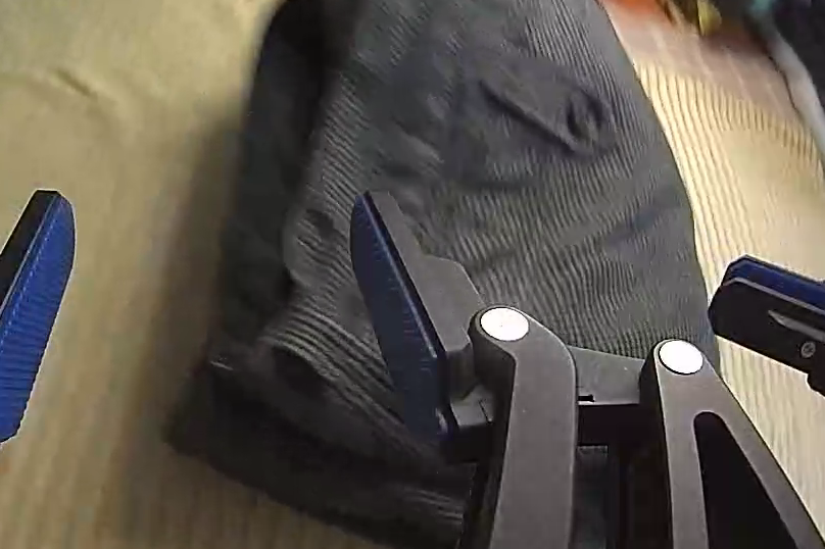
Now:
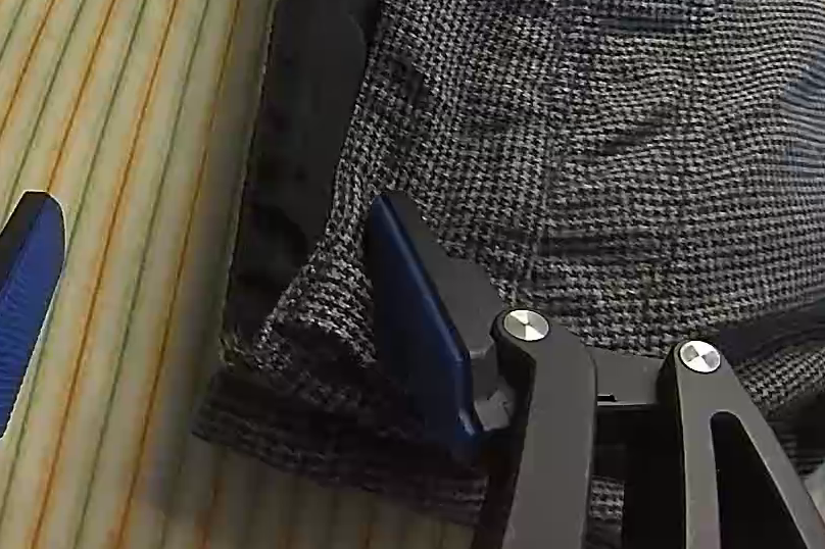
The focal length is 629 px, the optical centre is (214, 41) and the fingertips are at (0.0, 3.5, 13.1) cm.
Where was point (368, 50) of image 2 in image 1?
[291, 205]
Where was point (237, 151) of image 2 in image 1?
[198, 269]
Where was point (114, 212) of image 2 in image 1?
[104, 305]
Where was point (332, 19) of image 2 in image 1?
[269, 183]
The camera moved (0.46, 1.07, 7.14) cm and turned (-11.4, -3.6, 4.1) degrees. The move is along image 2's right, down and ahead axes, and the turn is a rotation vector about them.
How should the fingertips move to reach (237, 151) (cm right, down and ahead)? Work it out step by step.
In image 1: (198, 269)
Lens distortion: too large to triangulate
Depth by eye ≈ 15.5 cm
Right of the camera = (x - centre x) * depth / focal length = (237 - 214) * 15.5 / 629 = 0.6 cm
Down from the camera = (y - centre y) * depth / focal length = (151 - 41) * 15.5 / 629 = 2.7 cm
From the fingertips = (right, down, depth) - fingertips = (0.6, 2.7, 15.5) - (0.0, 3.5, 13.1) = (0.6, -0.8, 2.4) cm
Between the fingers? no
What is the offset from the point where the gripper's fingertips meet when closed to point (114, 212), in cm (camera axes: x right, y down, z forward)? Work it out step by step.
In image 1: (104, 305)
Lens distortion: too large to triangulate
Depth by eye ≈ 14.4 cm
Right of the camera ≈ -2.4 cm
Down from the camera ≈ 4.1 cm
From the fingertips = (right, down, depth) - fingertips = (-2.4, 4.1, 14.4) - (0.0, 3.5, 13.1) = (-2.4, 0.6, 1.3) cm
Between the fingers? maybe
